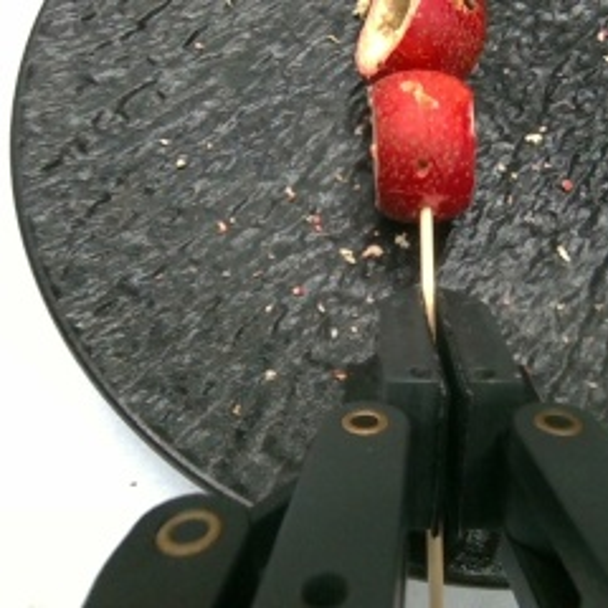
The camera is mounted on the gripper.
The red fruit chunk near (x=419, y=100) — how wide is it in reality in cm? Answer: 1.8 cm
